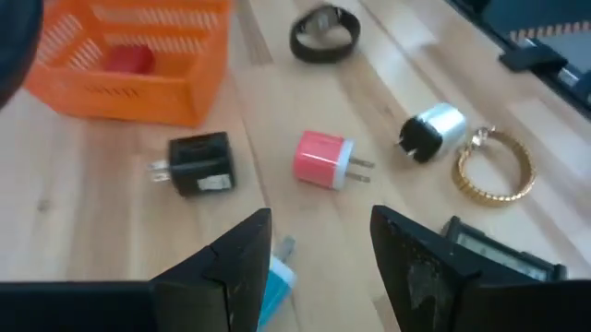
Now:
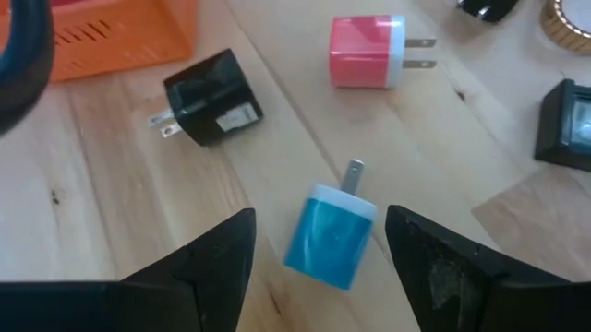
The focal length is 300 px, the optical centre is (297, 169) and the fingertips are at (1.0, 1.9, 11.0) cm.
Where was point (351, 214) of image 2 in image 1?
[277, 277]
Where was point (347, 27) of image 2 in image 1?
[313, 139]
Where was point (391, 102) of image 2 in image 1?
[334, 201]
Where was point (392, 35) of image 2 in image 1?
[341, 152]
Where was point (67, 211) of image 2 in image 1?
[47, 220]
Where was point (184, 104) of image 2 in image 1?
[179, 162]
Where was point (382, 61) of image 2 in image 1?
[331, 168]
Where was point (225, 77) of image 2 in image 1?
[215, 151]
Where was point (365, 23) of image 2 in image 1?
[325, 139]
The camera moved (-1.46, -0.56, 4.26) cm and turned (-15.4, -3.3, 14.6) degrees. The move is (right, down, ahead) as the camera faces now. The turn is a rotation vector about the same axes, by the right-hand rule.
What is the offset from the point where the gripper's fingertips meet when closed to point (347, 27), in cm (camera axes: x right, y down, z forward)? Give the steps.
In image 1: (313, 139)
Lens distortion: small
Corrected for the turn = (313, 139) rotated by (15.4, 3.3, -14.6) degrees = (313, 48)
Parallax in x = 313 − 347 = -34 px
Pixels from centre = 313 − 297 = 16 px
Depth = (focal length × move right − pixels from centre × move ahead) / parallax = (300 × (-1.46) − 16 × 4.26) / (-34) = (-438 − 68.16) / (-34) = -506.16 / (-34) = 14.9 cm
Right of the camera = (x − centre x) × depth / focal length = (347 − 297) × 14.9 / 300 = 2.5 cm
Down from the camera = (y − centre y) × depth / focal length = (27 − 169) × 14.9 / 300 = -7.1 cm
Offset = (right, down, depth) − fingertips = (2.5, -7.1, 14.9) − (1.0, 1.9, 11.0) = (1.5, -9.0, 3.9) cm
Would the fingertips close on that exact spot? no
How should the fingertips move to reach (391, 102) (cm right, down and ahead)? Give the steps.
In image 1: (334, 201)
Lens distortion: small
Corrected for the turn = (334, 201) rotated by (15.4, 3.3, -14.6) degrees = (349, 108)
Parallax in x = 349 − 391 = -42 px
Pixels from centre = 349 − 297 = 52 px
Depth = (focal length × move right − pixels from centre × move ahead) / parallax = (300 × (-1.46) − 52 × 4.26) / (-42) = (-438 − 221.52) / (-42) = -659.52 / (-42) = 15.7 cm
Right of the camera = (x − centre x) × depth / focal length = (391 − 297) × 15.7 / 300 = 4.9 cm
Down from the camera = (y − centre y) × depth / focal length = (102 − 169) × 15.7 / 300 = -3.5 cm
Offset = (right, down, depth) − fingertips = (4.9, -3.5, 15.7) − (1.0, 1.9, 11.0) = (3.9, -5.4, 4.7) cm
Would the fingertips close on that exact spot? no
